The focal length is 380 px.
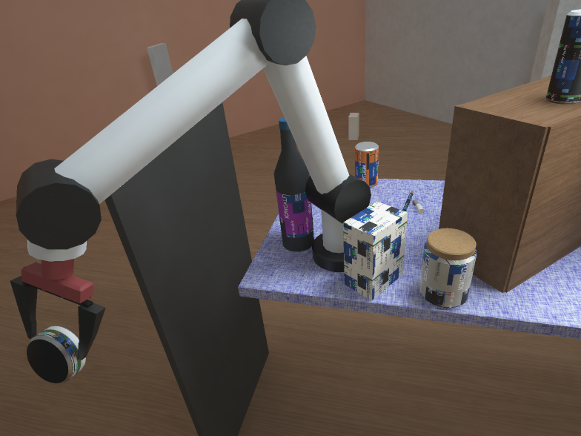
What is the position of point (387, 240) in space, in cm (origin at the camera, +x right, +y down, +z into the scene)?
(17.5, 4.1, 69.3)

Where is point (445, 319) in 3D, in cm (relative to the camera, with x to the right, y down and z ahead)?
(28.6, 18.8, 70.6)

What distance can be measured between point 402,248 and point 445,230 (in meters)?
0.090

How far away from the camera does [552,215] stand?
678 mm

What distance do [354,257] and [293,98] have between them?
0.309m

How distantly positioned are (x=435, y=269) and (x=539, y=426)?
1.191 m

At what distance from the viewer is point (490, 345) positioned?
5.605 feet

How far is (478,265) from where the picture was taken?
74.8cm

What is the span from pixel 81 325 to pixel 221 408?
911mm

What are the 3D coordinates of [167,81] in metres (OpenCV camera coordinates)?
(-0.167, -0.186, 0.520)

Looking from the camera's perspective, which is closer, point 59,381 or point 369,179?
point 59,381

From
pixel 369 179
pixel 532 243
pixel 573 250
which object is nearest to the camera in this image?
pixel 532 243

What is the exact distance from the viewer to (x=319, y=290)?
2.535 feet

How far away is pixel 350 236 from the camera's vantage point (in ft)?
2.300

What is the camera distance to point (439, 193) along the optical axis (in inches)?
41.46

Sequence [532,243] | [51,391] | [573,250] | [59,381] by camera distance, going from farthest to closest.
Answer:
[51,391] > [573,250] > [532,243] > [59,381]

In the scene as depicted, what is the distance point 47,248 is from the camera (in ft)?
1.586

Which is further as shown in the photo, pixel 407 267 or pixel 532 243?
pixel 407 267

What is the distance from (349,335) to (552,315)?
124.3cm

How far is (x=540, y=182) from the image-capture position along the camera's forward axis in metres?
0.605

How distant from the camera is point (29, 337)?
0.597 metres

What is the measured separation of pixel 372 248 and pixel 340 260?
0.136 metres
